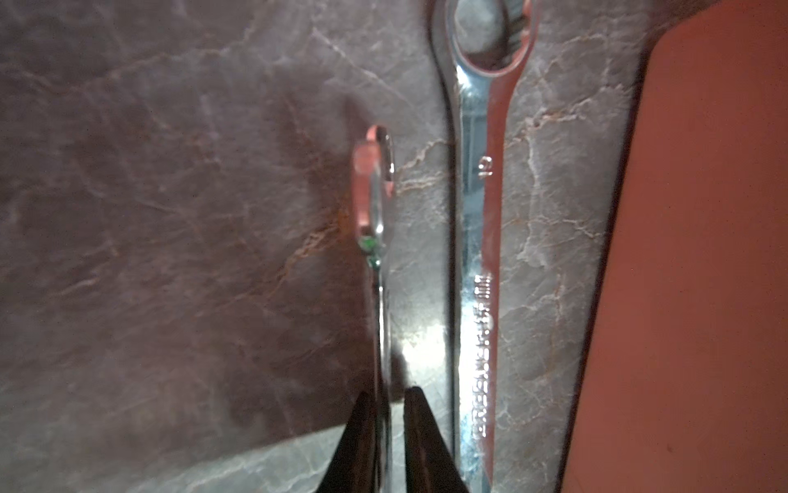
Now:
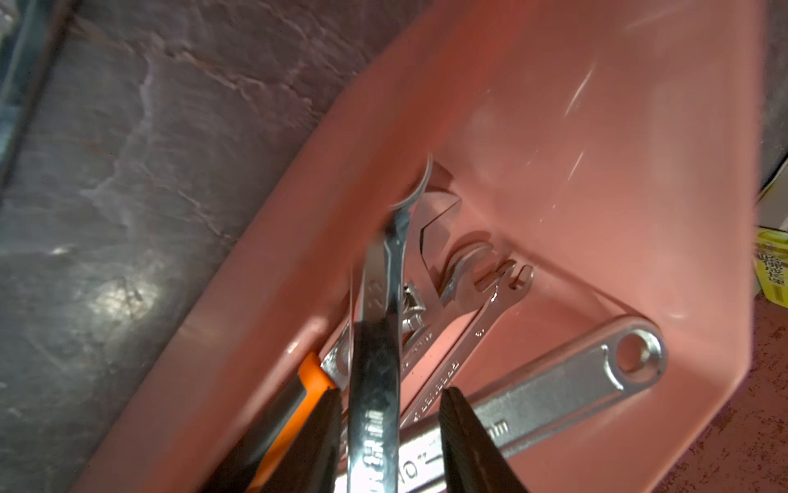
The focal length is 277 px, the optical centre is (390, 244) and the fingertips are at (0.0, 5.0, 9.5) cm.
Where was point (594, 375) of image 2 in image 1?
out of view
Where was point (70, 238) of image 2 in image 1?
[519, 292]
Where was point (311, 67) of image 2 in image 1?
[615, 57]
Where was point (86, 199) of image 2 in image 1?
[521, 260]
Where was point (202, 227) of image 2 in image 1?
[582, 237]
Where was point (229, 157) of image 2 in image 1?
[584, 172]
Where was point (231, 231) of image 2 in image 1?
[598, 228]
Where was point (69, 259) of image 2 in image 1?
[522, 307]
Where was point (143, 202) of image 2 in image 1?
[547, 242]
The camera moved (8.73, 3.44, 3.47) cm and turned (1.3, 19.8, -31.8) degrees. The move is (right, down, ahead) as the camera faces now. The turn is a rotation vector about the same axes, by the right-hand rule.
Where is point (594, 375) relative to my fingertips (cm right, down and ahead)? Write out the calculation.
Same point in image 1: out of view, so can't triangulate
Depth ≈ 10.7 cm
Right of the camera ≈ 7.9 cm
Down from the camera ≈ 4.8 cm
From the fingertips = (right, down, depth) - fingertips = (7.9, 4.8, 10.7) - (0.0, 5.0, 9.5) = (7.9, -0.2, 1.2) cm
Would the fingertips close on that exact spot? no
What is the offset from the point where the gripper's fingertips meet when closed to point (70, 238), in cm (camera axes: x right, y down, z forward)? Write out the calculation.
Same point in image 1: (519, 292)
Lens distortion: small
Without the rotation = (519, 292) rotated by (-1.3, -19.8, 31.8) degrees = (378, 326)
Parallax in x = 378 - 70 = 308 px
Pixels from centre = 378 - 390 = -12 px
Depth = (focal length × move right - pixels from centre × move ahead) / parallax = (277 × 8.73 - (-12) × 3.47) / 308 = (2418.21 - (-41.64)) / 308 = 2459.85 / 308 = 8.0 cm
Right of the camera = (x - centre x) × depth / focal length = (70 - 390) × 8.0 / 277 = -9.2 cm
Down from the camera = (y - centre y) × depth / focal length = (238 - 244) × 8.0 / 277 = -0.2 cm
From the fingertips = (right, down, depth) - fingertips = (-9.2, -0.2, 8.0) - (0.0, 5.0, 9.5) = (-9.2, -5.2, -1.5) cm
Would the fingertips close on that exact spot? no
